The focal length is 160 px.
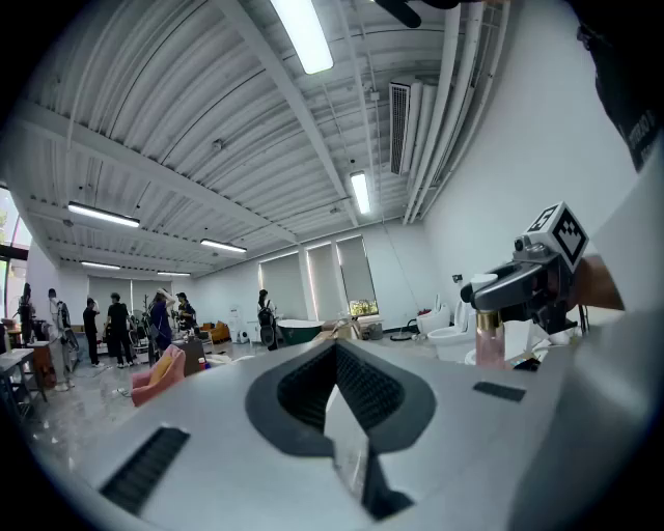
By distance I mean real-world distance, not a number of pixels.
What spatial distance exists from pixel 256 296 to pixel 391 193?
466.3cm

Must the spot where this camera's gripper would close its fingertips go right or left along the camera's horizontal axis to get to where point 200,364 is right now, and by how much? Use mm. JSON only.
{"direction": "left", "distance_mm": 1332}

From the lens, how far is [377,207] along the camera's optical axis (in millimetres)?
3377

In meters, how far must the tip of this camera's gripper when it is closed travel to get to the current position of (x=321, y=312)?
4.297

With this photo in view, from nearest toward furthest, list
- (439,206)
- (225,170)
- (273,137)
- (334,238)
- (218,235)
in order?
(273,137) < (225,170) < (439,206) < (218,235) < (334,238)

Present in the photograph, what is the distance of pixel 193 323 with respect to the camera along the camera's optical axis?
129.06 inches

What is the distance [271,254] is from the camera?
4.721m

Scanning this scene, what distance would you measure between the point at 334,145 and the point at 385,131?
2.054ft

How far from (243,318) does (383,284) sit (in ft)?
14.973

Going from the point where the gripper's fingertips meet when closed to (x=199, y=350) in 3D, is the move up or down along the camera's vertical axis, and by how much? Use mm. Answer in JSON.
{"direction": "down", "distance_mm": 1394}

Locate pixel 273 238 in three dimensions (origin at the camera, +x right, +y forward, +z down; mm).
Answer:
(-1635, 4107, -748)

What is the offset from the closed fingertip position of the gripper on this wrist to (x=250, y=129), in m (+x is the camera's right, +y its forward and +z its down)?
(-0.830, 1.049, -1.416)

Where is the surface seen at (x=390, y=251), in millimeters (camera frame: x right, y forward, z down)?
(1443, 3775, -343)

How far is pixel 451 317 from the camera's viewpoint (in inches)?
107.42

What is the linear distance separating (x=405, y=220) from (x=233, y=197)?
3509mm

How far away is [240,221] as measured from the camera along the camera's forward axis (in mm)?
2856

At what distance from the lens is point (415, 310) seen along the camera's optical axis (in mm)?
3437

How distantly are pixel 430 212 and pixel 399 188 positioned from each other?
0.932 meters

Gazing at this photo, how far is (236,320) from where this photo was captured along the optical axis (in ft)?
15.335

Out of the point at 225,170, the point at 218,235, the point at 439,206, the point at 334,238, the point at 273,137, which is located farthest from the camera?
the point at 334,238

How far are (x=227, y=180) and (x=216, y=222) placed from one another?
4.203 feet

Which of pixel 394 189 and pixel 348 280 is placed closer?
pixel 394 189

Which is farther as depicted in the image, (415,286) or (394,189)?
(415,286)

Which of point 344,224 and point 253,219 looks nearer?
point 253,219

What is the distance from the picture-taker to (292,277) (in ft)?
14.693

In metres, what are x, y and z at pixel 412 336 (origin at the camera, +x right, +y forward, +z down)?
(1.551, 2.714, 1.399)

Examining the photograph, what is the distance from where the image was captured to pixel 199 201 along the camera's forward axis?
5.538 feet
